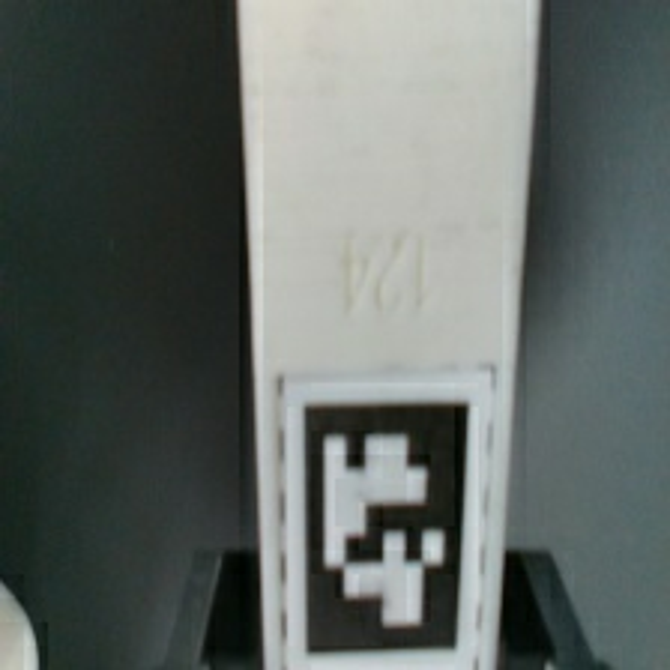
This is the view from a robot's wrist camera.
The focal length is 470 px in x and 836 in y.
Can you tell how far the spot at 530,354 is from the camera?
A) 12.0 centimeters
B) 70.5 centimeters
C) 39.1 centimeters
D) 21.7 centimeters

A

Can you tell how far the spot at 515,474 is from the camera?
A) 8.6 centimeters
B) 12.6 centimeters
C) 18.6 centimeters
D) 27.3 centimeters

B

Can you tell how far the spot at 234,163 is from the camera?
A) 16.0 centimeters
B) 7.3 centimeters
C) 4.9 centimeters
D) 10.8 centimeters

D

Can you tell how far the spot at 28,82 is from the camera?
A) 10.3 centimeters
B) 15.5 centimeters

A

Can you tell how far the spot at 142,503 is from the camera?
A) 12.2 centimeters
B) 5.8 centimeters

A

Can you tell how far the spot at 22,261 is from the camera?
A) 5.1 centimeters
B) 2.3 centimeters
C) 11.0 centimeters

C

